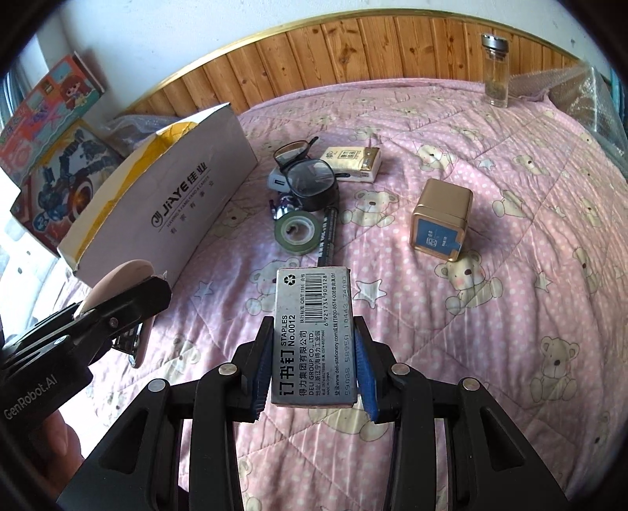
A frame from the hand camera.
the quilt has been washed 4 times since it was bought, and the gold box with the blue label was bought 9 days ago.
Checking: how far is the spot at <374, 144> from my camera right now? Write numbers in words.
Thirty-three centimetres.
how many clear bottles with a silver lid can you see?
there's just one clear bottle with a silver lid.
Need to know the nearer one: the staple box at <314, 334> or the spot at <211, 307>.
The staple box at <314, 334>.
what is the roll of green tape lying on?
the pink teddy bear quilt
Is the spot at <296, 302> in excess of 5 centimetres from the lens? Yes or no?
Yes.
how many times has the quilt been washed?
4 times
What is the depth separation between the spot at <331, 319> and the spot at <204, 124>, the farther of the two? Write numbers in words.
Fifteen centimetres.
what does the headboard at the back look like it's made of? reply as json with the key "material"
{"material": "wood"}
